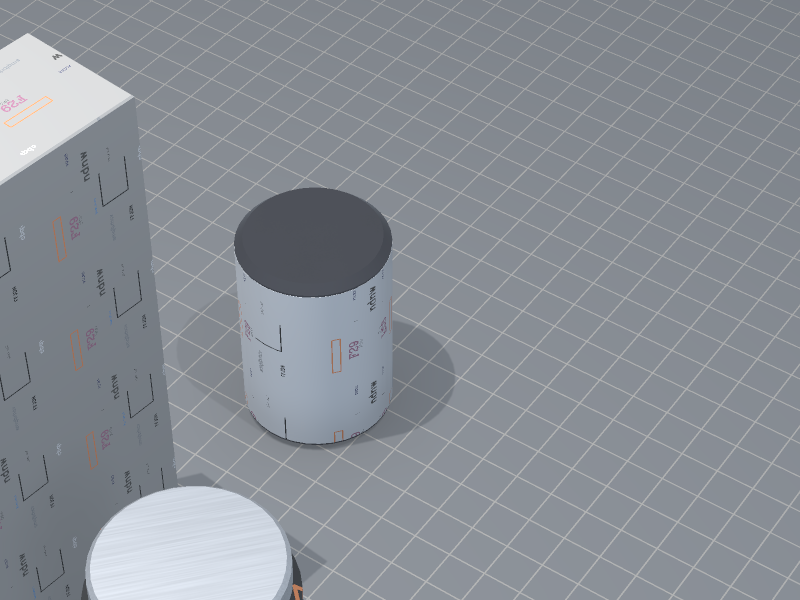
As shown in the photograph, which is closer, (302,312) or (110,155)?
(110,155)

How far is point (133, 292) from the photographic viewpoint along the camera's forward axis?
850mm

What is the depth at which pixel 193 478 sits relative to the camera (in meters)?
1.022

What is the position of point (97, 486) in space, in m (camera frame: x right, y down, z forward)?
(-0.128, 0.079, 0.897)

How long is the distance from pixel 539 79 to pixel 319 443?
1.032 ft

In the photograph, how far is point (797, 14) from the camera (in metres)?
1.287

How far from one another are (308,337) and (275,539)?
0.537 feet

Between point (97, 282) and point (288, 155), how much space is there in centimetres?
37.7

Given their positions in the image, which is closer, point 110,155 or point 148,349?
point 110,155

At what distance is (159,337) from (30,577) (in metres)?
0.116

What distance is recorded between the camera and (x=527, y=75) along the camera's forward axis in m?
1.244

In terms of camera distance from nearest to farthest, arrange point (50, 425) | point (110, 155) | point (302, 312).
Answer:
point (110, 155) < point (50, 425) < point (302, 312)

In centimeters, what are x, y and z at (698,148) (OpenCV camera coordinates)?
(16.9, -8.6, 119.7)

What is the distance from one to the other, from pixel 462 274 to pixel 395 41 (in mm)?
205

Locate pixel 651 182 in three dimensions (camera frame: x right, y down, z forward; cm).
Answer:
(14.0, -6.5, 117.6)

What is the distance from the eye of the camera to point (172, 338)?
108.9cm

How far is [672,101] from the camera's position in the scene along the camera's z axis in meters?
1.227

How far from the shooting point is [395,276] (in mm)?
1122

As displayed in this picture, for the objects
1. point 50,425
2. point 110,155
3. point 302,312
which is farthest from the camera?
point 302,312

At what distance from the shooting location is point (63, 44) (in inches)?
49.79

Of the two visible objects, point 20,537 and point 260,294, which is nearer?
point 20,537

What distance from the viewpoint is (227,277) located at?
3.680 feet
